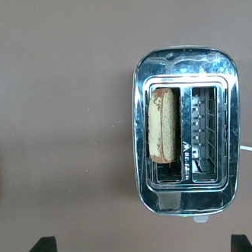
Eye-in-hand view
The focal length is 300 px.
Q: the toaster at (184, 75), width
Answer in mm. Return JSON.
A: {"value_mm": 154}
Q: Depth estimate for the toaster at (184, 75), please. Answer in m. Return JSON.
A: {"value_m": 0.412}
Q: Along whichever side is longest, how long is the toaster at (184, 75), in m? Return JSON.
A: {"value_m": 0.249}
